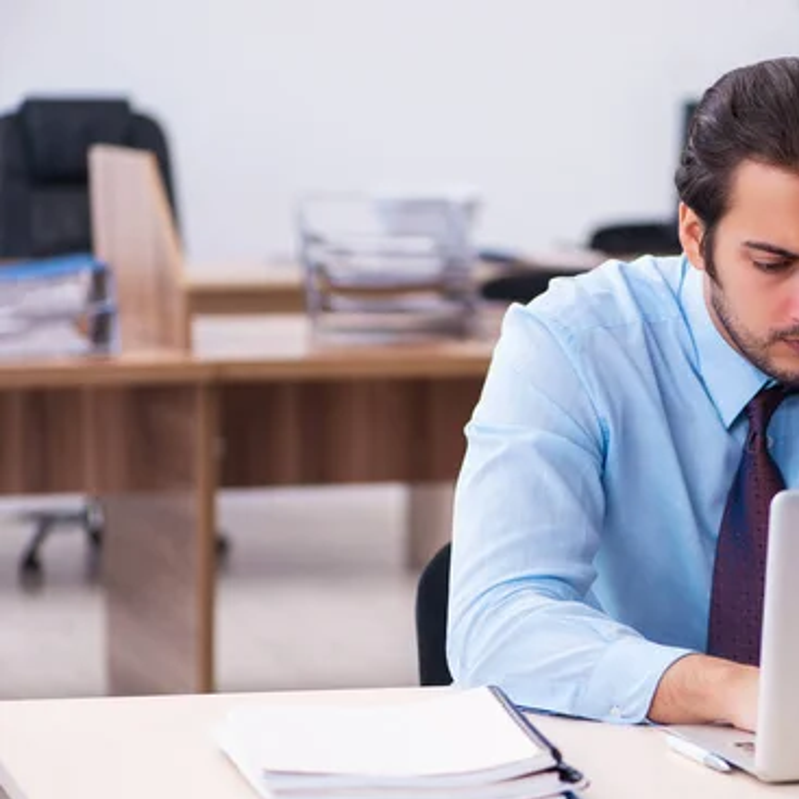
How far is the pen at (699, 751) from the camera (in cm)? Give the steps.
Edges: (665, 736), (732, 772)
Physical size across the line of sight ≈ 5.8 cm
Apparent size = √((732 - 665)² + (772 - 736)²) = 76 px
Focal length ≈ 3310 px
Depth = focal length × physical size / apparent size = 3310 × 5.8 / 76 = 252.6 cm
